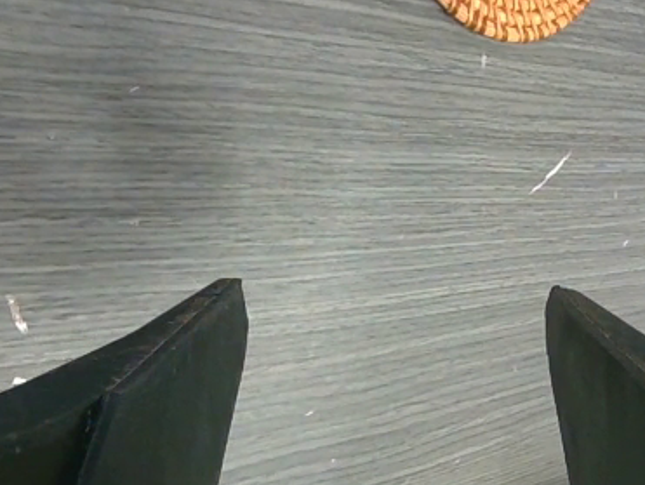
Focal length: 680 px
[INFO] pixel (228, 181) observed depth (m): 0.196
[INFO] nearer item, pixel (185, 454) vs pixel (367, 132): pixel (185, 454)
[INFO] pixel (551, 4) → pixel (178, 120) length (m): 0.137
[INFO] farther-by pixel (551, 4) vs pixel (19, 89) (m): 0.063
[INFO] pixel (534, 39) depth (from camera) (m): 0.230
[INFO] pixel (178, 120) depth value (m): 0.185
